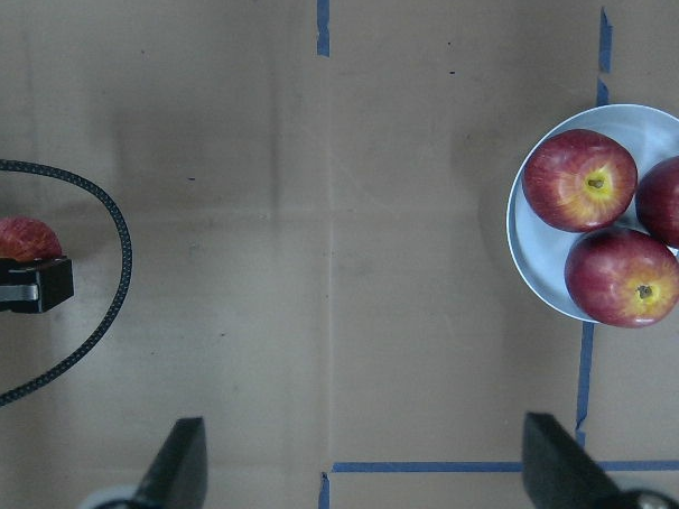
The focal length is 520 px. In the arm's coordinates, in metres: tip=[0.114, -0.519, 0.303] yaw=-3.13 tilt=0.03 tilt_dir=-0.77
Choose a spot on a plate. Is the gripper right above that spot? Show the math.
Plate: pixel (642, 128)
Spot straight below the gripper: (344, 280)
Error right in the picture ≈ 0.252 m
Error up in the picture ≈ 0.126 m
Picture right, in the arm's axes = (cos(yaw), sin(yaw)) = (cos(-3.13), sin(-3.13)) = (-1.000, -0.012)
Picture up, in the arm's axes = (-sin(yaw), cos(yaw)) = (0.012, -1.000)
Move = error right · picture right + error up · picture up = 0.252 · (-1.000, -0.012) + 0.126 · (0.012, -1.000) = (-0.250, -0.129) m
New position = tip + move = (0.114, -0.519) + (-0.250, -0.129) = (-0.136, -0.648) m
Distance to move = √((-0.250)² + (-0.129)²) = 0.281 m
Lined up (within 0.02 m)? 0.281 ≥ 0.02, so no
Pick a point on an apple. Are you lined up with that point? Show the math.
Apple: pixel (580, 175)
Spot straight below the gripper: (344, 280)
Error right in the picture ≈ 0.173 m
Error up in the picture ≈ 0.085 m
Picture right, in the arm's axes = (cos(yaw), sin(yaw)) = (cos(-3.13), sin(-3.13)) = (-1.000, -0.012)
Picture up, in the arm's axes = (-sin(yaw), cos(yaw)) = (0.012, -1.000)
Move = error right · picture right + error up · picture up = 0.173 · (-1.000, -0.012) + 0.085 · (0.012, -1.000) = (-0.172, -0.087) m
New position = tip + move = (0.114, -0.519) + (-0.172, -0.087) = (-0.058, -0.606) m
Distance to move = √((-0.172)² + (-0.087)²) = 0.193 m
Lined up (within 0.02 m)? 0.193 ≥ 0.02, so no
